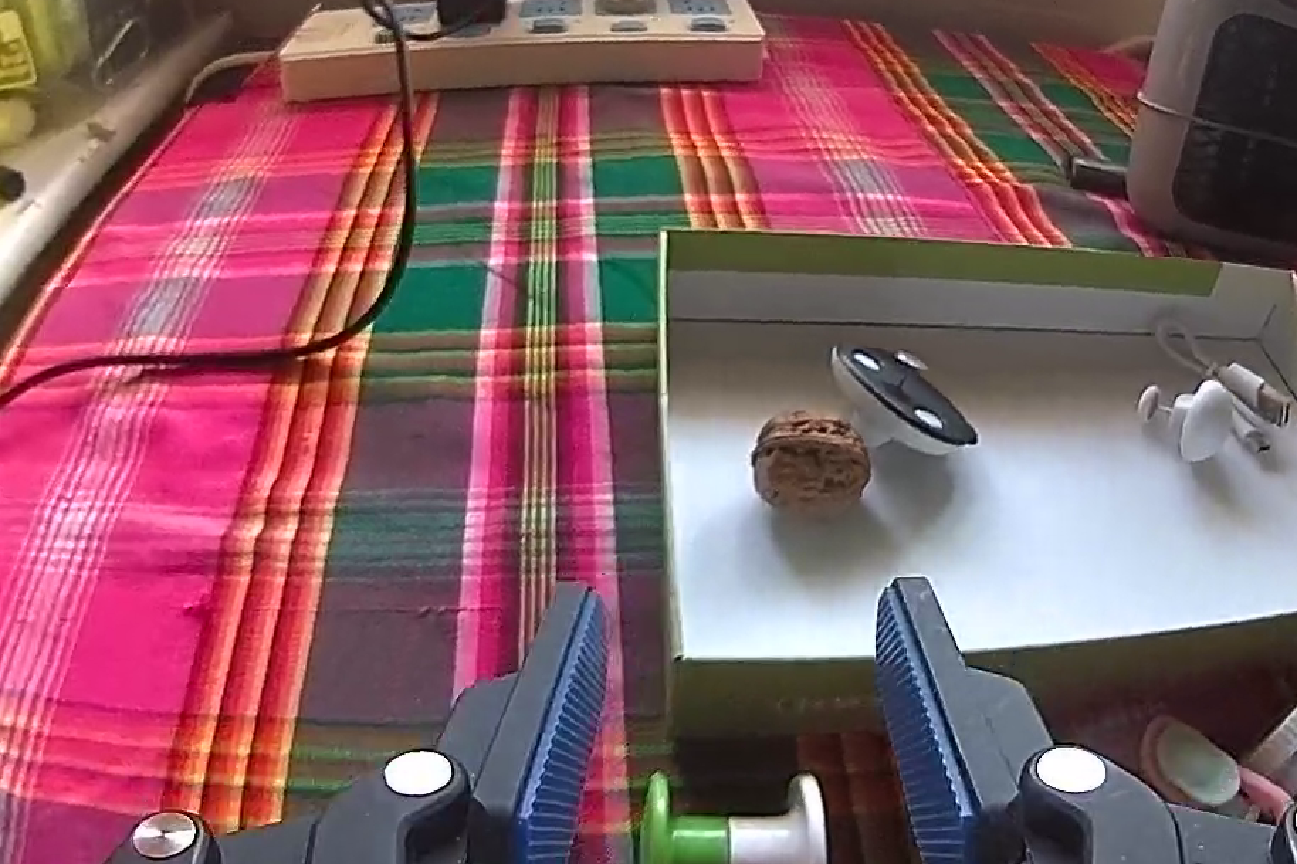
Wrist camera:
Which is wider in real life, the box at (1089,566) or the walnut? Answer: box
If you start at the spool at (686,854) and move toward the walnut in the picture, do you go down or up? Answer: up
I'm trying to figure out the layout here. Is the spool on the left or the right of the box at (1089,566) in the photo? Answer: left
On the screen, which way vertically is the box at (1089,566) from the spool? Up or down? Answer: up
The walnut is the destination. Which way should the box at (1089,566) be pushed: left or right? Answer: left
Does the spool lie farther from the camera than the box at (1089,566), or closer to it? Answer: closer
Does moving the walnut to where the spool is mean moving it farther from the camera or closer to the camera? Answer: closer
